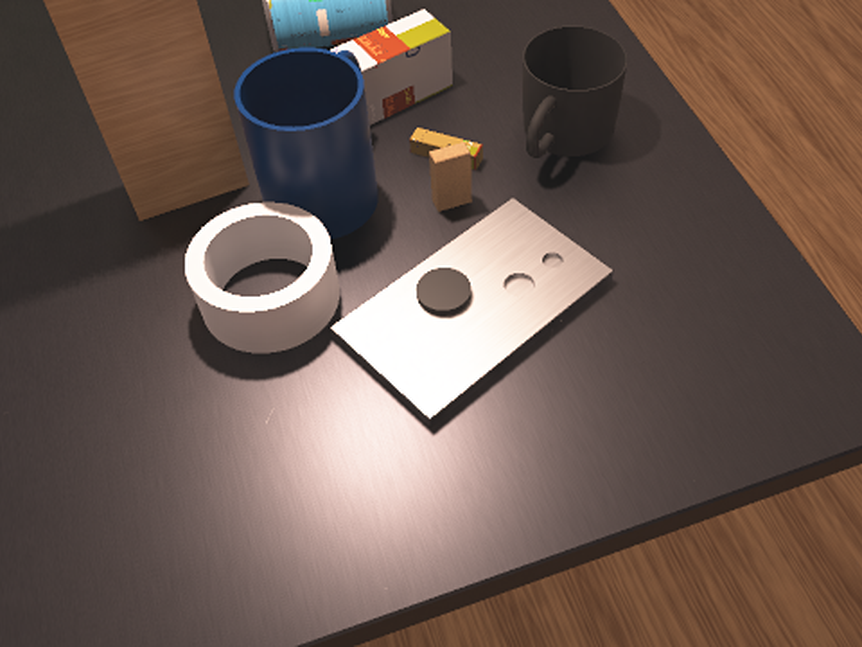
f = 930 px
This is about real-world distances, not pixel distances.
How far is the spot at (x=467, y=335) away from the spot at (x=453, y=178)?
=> around 0.137 m
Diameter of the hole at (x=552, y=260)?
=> around 0.016 m
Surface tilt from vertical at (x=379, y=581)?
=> around 90 deg
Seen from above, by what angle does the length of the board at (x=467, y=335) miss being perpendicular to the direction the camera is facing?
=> around 42 deg
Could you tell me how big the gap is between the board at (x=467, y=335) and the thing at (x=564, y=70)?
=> around 0.037 m
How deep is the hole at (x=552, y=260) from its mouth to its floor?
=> around 0.005 m
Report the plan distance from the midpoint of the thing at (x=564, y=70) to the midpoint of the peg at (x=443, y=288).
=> around 0.221 m
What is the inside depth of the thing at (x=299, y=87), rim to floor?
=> around 0.107 m
